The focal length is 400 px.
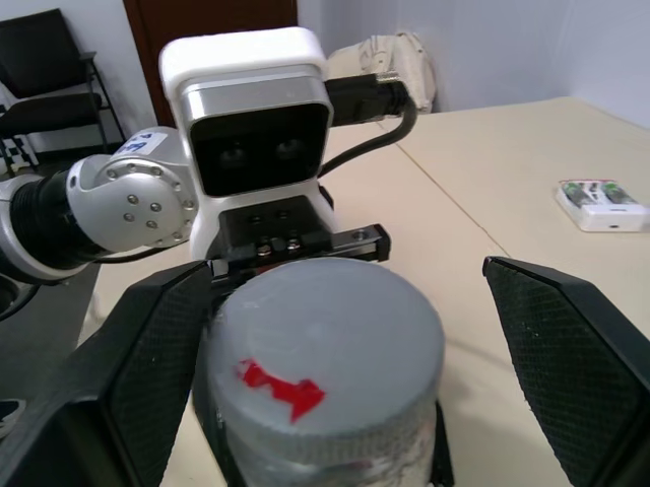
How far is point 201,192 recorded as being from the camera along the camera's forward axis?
0.142 m

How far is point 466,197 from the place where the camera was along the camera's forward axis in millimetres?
489

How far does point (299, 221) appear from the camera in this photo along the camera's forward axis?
0.140 metres

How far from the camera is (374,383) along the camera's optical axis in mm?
69

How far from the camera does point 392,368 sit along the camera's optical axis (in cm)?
7.1

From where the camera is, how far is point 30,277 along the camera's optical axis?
0.232 metres

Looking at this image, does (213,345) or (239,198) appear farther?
(239,198)

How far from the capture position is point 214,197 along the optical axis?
0.467 feet

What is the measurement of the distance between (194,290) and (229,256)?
0.151 feet

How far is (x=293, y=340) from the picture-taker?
0.251ft

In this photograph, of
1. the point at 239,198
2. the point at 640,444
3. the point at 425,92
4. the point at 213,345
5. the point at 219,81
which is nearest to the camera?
the point at 640,444

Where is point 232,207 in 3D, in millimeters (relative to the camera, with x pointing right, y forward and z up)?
(-31, 146, 12)

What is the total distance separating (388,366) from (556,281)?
1.42 inches

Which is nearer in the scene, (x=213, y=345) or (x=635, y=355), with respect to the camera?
(x=635, y=355)

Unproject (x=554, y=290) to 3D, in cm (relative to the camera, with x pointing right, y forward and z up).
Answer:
(4.5, 7.4, -0.9)

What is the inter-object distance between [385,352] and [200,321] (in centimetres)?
3.9

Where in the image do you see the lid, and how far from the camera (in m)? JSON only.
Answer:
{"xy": [325, 345], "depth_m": 0.075}

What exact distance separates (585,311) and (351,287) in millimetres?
43
